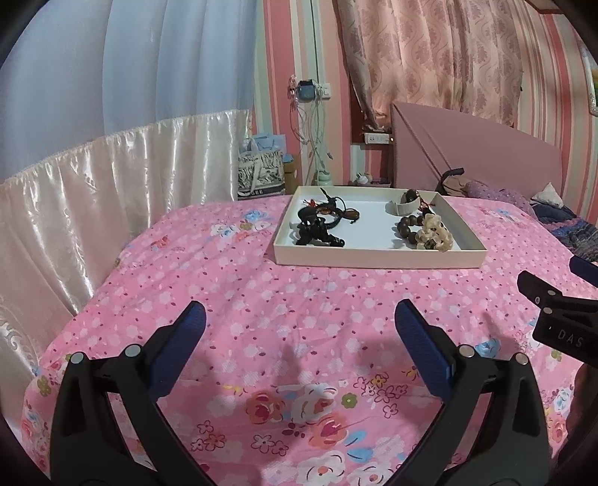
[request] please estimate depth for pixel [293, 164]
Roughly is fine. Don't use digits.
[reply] One hundred nine centimetres.
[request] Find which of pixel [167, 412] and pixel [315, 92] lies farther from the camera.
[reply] Pixel [315, 92].
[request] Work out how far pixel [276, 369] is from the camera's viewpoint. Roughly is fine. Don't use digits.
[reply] Nineteen centimetres.
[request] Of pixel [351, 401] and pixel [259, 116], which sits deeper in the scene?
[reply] Pixel [259, 116].
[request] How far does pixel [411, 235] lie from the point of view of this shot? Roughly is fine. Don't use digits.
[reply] Thirty-five centimetres.
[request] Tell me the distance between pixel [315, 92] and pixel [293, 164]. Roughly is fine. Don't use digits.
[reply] Forty-four centimetres.
